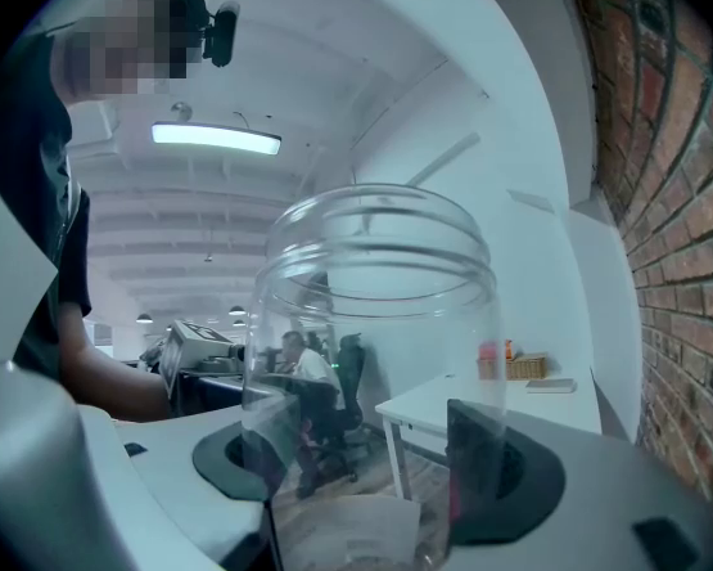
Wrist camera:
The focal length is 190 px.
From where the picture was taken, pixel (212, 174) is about 2.167 m away.
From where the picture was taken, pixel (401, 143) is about 1.389 m away.
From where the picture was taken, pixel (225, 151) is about 1.844 m away.
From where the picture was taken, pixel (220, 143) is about 1.268 m away.
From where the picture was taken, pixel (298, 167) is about 2.468 m away.
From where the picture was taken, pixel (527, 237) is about 0.747 m away.
